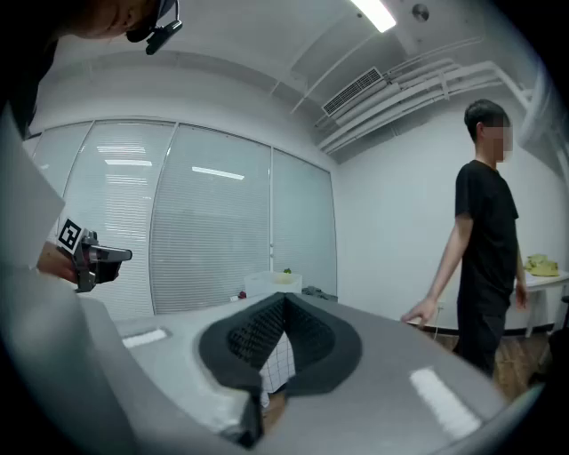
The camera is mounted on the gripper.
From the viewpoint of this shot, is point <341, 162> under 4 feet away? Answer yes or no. no
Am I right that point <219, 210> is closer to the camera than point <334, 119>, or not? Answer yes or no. yes
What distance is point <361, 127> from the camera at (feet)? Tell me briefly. Point <361, 127> has a depth from the camera of 5.2 feet.
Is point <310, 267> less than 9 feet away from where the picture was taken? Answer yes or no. yes
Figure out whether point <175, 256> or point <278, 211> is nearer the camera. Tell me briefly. Comparing how far point <278, 211> and point <175, 256> are from the camera, the nearer is point <175, 256>.
